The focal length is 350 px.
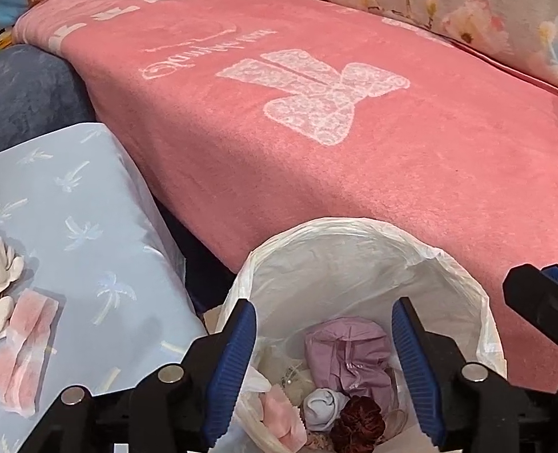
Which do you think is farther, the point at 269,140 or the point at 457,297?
the point at 269,140

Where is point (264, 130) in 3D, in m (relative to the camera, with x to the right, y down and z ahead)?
(-0.017, -0.106, 0.380)

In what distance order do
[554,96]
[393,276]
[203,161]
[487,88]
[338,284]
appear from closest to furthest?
[393,276] → [338,284] → [203,161] → [487,88] → [554,96]

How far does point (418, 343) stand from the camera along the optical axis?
0.089 m

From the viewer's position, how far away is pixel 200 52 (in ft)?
1.650

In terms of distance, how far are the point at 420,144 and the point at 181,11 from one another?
0.603 m

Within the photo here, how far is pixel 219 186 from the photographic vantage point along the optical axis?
0.452m

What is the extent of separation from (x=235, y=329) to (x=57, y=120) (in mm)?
744

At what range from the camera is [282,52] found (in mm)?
530

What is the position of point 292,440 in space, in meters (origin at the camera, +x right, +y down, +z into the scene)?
(0.008, 0.245, 0.350)

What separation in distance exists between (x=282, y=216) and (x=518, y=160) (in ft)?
1.118

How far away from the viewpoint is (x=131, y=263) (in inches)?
11.71

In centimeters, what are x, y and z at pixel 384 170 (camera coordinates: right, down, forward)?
(11.2, -6.0, 35.9)

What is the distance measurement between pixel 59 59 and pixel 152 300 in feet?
2.147

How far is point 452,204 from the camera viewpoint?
0.335m

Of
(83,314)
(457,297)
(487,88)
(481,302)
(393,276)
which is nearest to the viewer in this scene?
(83,314)

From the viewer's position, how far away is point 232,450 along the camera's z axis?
0.204 metres

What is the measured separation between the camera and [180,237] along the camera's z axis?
58.5 cm

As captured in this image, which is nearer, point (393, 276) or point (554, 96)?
point (393, 276)

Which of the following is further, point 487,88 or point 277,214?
point 487,88

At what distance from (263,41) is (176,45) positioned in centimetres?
15.4

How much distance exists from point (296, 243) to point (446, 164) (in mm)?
212

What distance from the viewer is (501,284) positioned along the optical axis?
28.9 cm
